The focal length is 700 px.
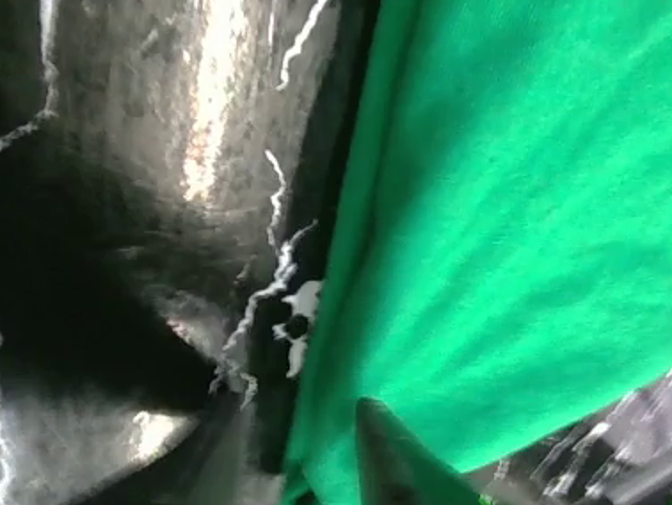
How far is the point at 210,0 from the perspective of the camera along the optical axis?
0.315 feet

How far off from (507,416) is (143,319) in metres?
0.118

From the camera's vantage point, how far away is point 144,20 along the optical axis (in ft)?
0.301

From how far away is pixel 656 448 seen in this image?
443 millimetres

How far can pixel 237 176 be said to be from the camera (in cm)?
11.5

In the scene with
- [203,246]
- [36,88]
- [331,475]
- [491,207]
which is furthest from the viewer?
[331,475]

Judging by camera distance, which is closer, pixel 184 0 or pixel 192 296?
pixel 184 0

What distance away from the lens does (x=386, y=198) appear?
0.130m

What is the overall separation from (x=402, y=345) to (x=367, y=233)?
29 millimetres

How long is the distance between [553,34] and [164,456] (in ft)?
0.315

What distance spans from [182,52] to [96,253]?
0.107 feet

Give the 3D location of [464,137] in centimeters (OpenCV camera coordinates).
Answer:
(2.2, -2.0, 12.6)

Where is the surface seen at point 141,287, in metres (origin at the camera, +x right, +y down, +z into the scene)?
(-0.033, 0.006, 0.115)

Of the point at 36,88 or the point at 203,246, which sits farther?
the point at 203,246

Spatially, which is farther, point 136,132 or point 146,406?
point 146,406

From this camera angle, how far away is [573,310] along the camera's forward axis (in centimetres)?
19.2

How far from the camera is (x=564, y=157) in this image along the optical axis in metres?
0.151

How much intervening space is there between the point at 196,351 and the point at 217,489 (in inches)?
1.47

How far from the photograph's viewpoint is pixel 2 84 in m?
0.085

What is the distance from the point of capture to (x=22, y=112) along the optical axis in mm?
88

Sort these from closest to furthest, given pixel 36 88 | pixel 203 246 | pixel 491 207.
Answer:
pixel 36 88 → pixel 203 246 → pixel 491 207

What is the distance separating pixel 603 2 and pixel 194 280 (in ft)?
0.289

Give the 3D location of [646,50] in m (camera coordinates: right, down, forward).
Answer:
(0.063, -0.041, 0.148)
